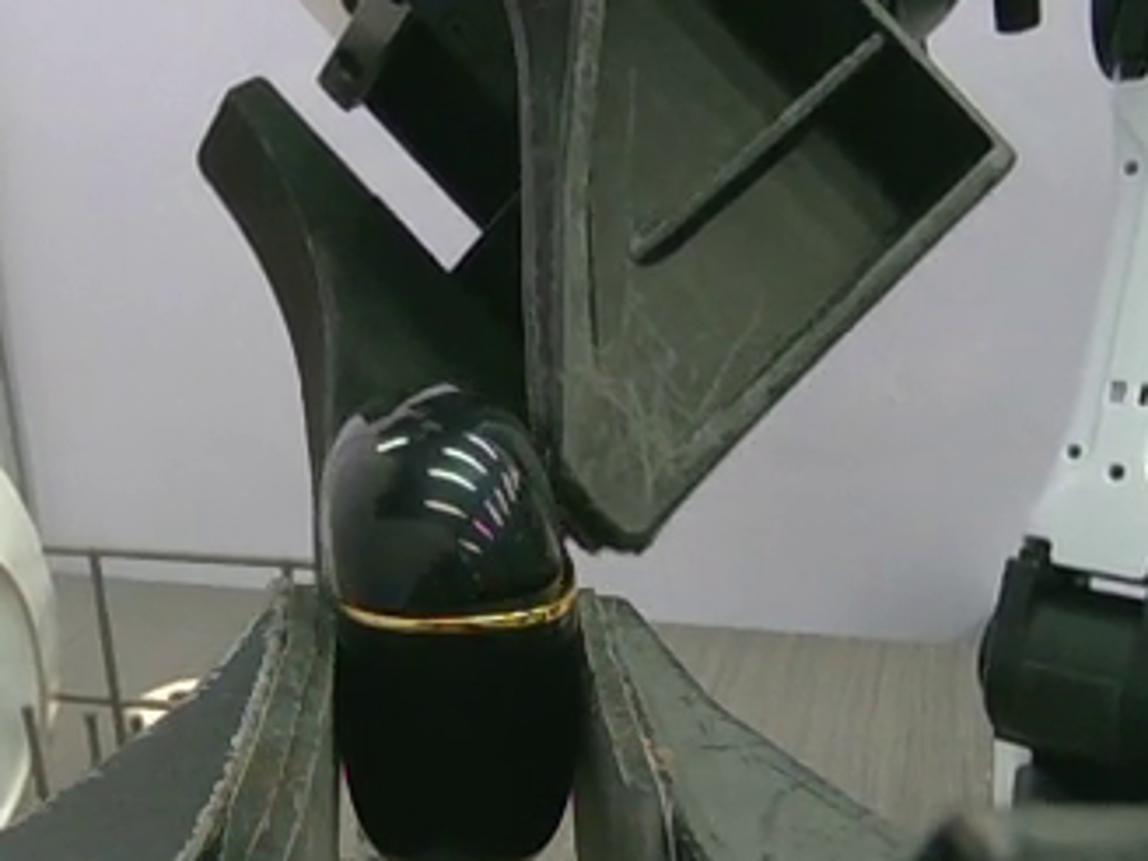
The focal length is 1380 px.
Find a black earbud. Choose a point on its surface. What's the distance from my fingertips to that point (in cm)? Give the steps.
Where the fingertips would meet: at (462, 620), depth ≈ 14.9 cm
Black earbud: at (463, 687), depth ≈ 12.3 cm
Ahead = object depth − fingertip depth = 12.3 − 14.9 = -2.6 cm
Right of the fingertips ≈ 0.1 cm
Down from the fingertips ≈ 0.3 cm
Distance = √(ahead² + right² + down²) = √((-2.6)² + 0.1² + 0.3²) = 2.6 cm
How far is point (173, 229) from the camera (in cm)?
94.7
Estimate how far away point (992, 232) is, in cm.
77.7
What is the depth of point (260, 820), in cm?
8.6
